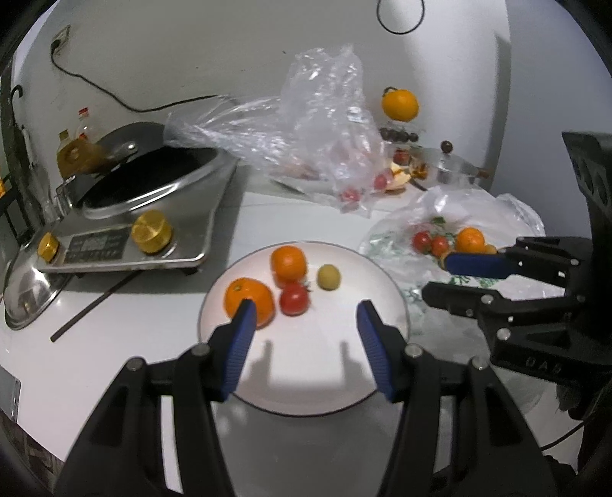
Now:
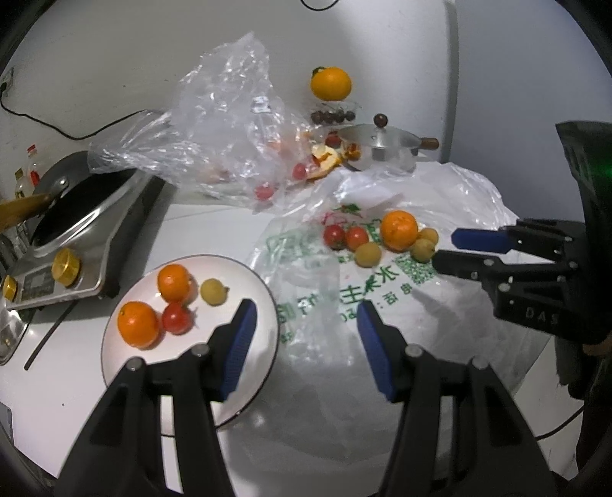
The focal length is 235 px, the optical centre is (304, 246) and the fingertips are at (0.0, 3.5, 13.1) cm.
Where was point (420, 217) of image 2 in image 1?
[485, 235]
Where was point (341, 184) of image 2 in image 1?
[441, 199]
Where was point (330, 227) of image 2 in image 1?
[419, 234]
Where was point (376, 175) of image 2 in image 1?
[460, 196]
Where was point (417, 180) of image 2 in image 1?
[486, 205]
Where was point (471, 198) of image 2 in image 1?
[522, 224]
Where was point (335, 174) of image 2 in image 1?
[435, 190]
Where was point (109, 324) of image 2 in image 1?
[209, 299]
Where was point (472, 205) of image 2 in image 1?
[522, 230]
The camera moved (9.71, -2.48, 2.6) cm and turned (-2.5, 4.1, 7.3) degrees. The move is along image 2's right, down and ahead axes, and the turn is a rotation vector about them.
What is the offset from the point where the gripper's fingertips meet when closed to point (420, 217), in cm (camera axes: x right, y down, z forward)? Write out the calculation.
Same point in image 1: (485, 235)
Lens distortion: too large to triangulate
Depth ≈ 27.0 cm
Right of the camera ≈ 14.7 cm
Down from the camera ≈ -3.8 cm
Offset = (right, down, depth) − fingertips = (14.7, -3.8, 27.0) − (0.0, 3.5, 13.1) = (14.7, -7.3, 13.9) cm
Between the fingers? no
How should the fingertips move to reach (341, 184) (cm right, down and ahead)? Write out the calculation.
Same point in image 1: (441, 199)
Lens distortion: too large to triangulate
Depth ≈ 22.8 cm
Right of the camera ≈ 3.8 cm
Down from the camera ≈ -6.2 cm
Offset = (right, down, depth) − fingertips = (3.8, -6.2, 22.8) − (0.0, 3.5, 13.1) = (3.8, -9.7, 9.7) cm
Between the fingers? no
